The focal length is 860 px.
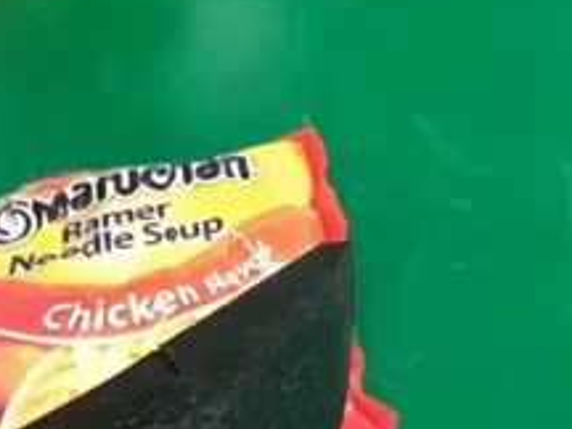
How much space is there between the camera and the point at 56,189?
1.013ft

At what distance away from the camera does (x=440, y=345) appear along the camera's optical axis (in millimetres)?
287

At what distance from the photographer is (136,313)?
27.7 centimetres

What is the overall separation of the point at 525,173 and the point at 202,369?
0.870 ft

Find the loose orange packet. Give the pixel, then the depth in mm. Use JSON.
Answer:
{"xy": [123, 292], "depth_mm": 281}

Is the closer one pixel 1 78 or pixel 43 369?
pixel 43 369

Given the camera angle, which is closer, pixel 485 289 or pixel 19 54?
pixel 485 289

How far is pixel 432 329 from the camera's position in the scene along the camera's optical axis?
0.954ft

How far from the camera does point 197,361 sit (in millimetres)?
78

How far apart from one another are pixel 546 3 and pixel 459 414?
0.646 ft

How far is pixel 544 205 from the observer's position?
0.31 m

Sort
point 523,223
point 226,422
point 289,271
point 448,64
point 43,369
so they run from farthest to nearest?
1. point 448,64
2. point 523,223
3. point 43,369
4. point 289,271
5. point 226,422

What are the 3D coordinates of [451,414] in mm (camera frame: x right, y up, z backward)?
(53, -63, -274)

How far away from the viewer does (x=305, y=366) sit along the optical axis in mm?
84

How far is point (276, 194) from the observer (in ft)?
0.98

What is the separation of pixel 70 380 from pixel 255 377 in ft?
0.68

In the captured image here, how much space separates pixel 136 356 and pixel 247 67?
0.491ft

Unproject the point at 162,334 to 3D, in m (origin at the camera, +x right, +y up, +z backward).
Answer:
(-0.034, -0.035, -0.272)
